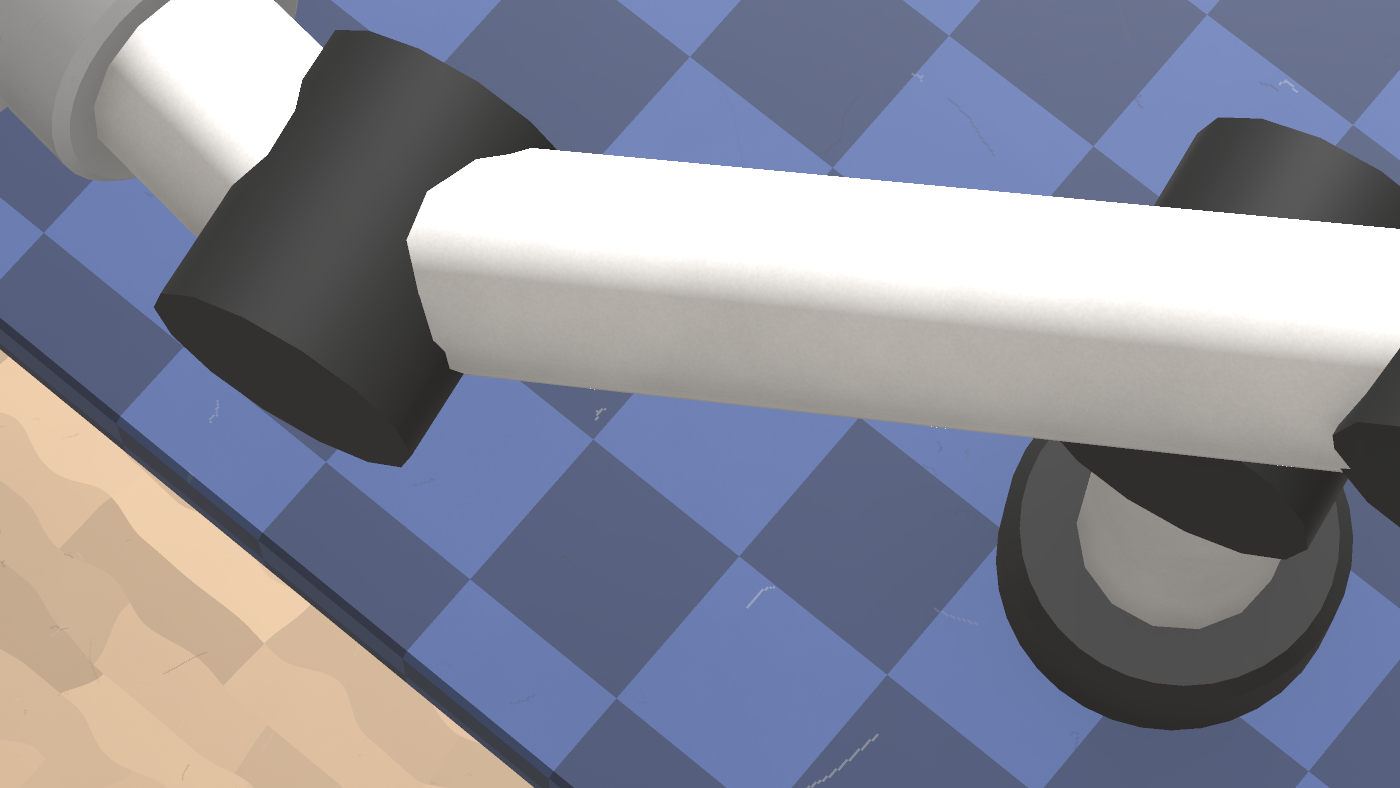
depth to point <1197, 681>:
1.25 m.
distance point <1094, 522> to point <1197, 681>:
0.05 m.
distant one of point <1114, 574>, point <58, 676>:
Point <58, 676>.
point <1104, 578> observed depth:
1.24 m.
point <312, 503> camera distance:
1.29 m.
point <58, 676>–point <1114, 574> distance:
1.01 m.
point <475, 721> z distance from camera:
1.28 m.
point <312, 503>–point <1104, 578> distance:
0.21 m.
